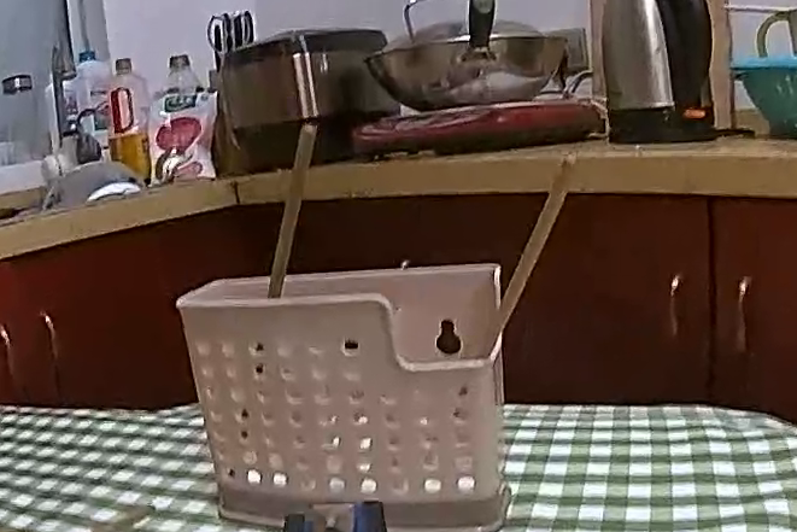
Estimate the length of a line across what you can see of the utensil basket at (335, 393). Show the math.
True size ~ 18.1 cm
Opposite edges: (202, 410), (502, 399)
Size in pixels = sqrt((502 - 202)**2 + (410 - 399)**2) = 300 px
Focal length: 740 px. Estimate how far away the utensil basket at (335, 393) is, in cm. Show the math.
Depth = focal length * true size / size in pixels = 740 * 18.1 / 300 = 44.6 cm
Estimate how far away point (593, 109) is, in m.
1.072
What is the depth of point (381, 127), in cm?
106.4
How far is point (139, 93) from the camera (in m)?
1.394
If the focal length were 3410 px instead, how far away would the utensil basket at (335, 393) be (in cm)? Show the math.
Depth = focal length * true size / size in pixels = 3410 * 18.1 / 300 = 205.7 cm
